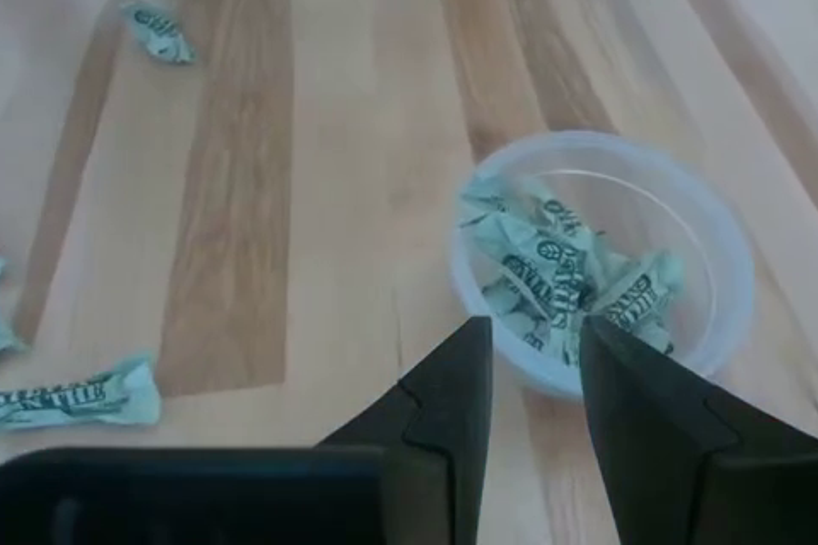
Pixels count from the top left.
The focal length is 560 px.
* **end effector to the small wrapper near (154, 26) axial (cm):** 22.3
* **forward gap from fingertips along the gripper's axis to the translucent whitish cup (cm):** 12.4
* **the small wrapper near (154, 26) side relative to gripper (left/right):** left
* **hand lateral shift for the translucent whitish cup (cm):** 5.3 to the right
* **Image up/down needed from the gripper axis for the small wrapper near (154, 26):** up
